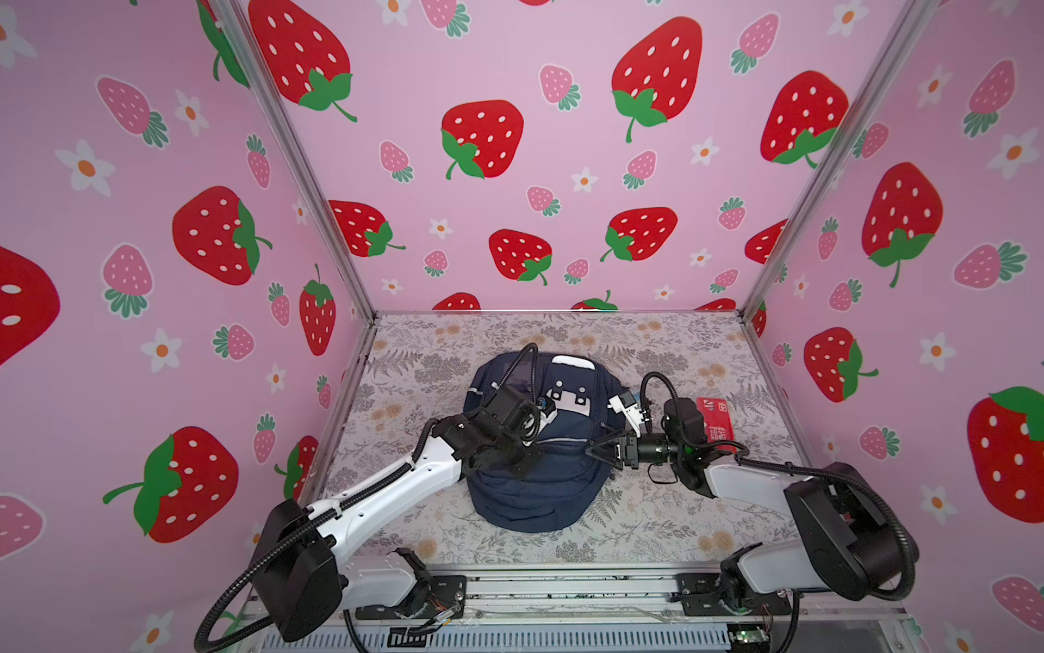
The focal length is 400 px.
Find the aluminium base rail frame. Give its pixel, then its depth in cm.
(617, 610), 74.4 cm
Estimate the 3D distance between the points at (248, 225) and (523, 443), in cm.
67.1
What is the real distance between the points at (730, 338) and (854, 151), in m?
0.523
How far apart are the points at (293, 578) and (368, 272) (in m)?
0.905
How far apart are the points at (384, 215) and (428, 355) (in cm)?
39.0
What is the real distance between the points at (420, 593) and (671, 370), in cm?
80.4
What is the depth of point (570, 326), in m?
1.218
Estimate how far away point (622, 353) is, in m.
1.150
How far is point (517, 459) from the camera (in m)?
0.705
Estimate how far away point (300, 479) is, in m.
0.932
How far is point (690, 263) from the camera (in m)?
1.153
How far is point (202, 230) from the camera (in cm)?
65.1
